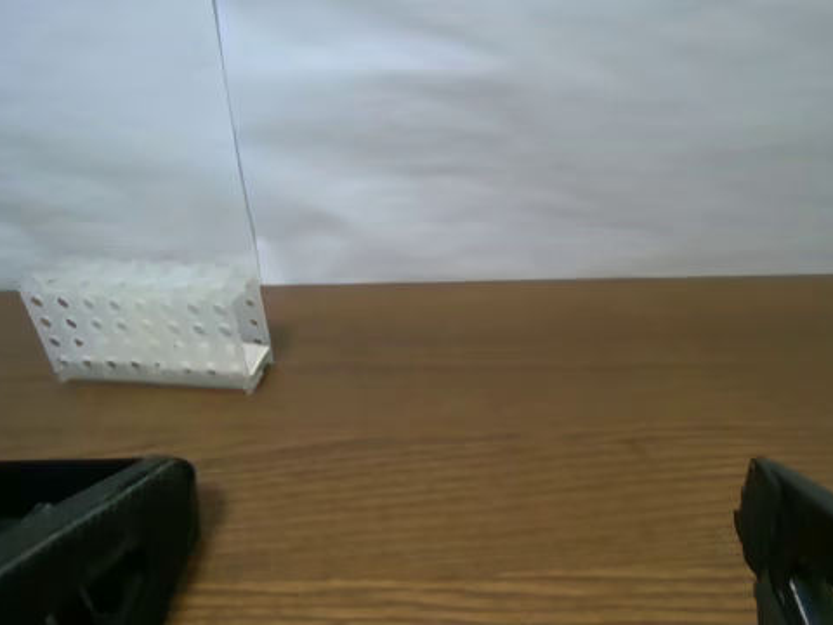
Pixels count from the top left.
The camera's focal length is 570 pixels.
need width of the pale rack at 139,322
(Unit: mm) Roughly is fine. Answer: The width of the pale rack at 139,322 is 101 mm.
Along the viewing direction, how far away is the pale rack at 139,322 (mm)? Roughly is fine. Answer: The estimated depth of the pale rack at 139,322 from the camera is 460 mm.
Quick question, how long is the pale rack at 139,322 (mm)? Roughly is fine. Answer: Measured end to end, the pale rack at 139,322 is approximately 188 mm.
